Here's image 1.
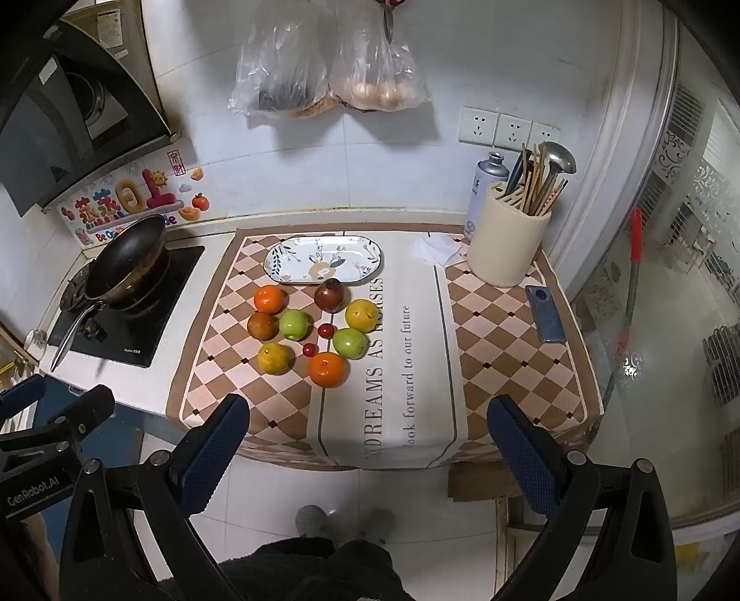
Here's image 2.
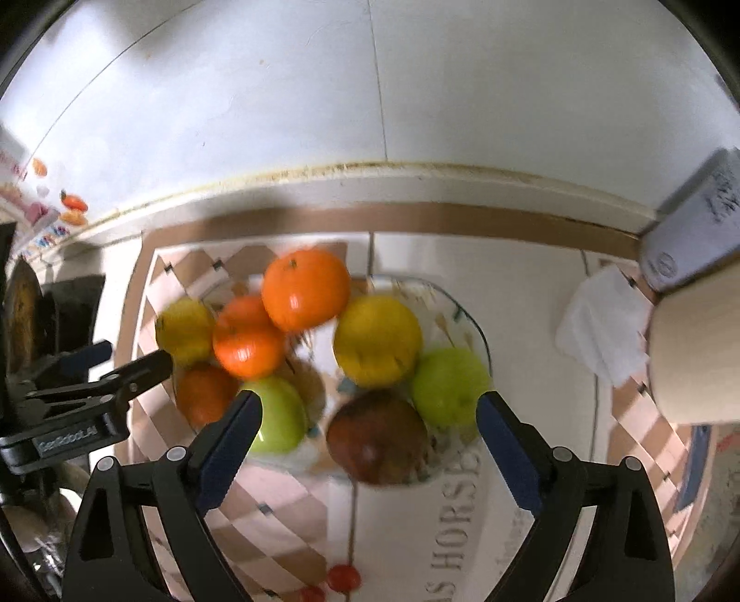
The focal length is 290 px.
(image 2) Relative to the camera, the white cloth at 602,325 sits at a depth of 208 mm.
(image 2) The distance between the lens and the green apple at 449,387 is 162 mm.
